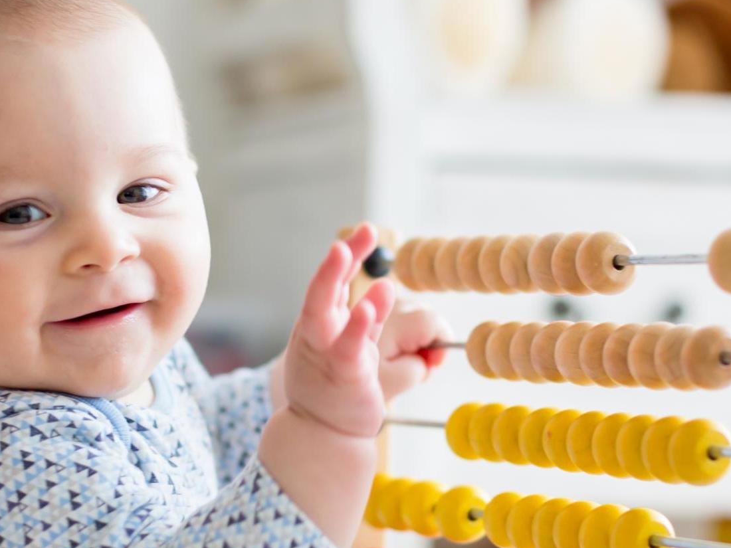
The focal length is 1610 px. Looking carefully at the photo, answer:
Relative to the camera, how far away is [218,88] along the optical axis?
2147mm

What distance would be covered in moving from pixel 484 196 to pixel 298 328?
3.32 feet

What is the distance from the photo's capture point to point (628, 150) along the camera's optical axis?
66.8 inches

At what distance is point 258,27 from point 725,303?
0.63m

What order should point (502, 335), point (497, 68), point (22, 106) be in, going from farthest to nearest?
point (497, 68), point (502, 335), point (22, 106)

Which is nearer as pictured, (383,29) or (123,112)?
(123,112)

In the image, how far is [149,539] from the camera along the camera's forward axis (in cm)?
67

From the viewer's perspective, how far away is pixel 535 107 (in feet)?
5.46

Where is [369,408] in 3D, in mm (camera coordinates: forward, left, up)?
(659, -2, -55)

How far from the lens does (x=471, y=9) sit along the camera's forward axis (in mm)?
1780

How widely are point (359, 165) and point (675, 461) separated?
36.7 inches

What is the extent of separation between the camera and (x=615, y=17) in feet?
6.22

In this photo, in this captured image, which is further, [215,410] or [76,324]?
[215,410]

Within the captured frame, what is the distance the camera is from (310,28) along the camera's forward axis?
1.75 metres

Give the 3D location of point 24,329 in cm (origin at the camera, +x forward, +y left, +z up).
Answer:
(72, 15, -2)

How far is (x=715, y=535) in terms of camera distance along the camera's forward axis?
2.01 metres

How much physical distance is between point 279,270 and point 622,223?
426 mm

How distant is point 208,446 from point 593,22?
113cm

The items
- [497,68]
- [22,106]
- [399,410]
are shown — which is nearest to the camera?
[22,106]

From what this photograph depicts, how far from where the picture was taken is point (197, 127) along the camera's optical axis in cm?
215

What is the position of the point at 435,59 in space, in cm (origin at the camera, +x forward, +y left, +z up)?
(179, -8, 23)

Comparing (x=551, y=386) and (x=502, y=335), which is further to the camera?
(x=551, y=386)

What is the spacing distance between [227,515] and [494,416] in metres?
0.26
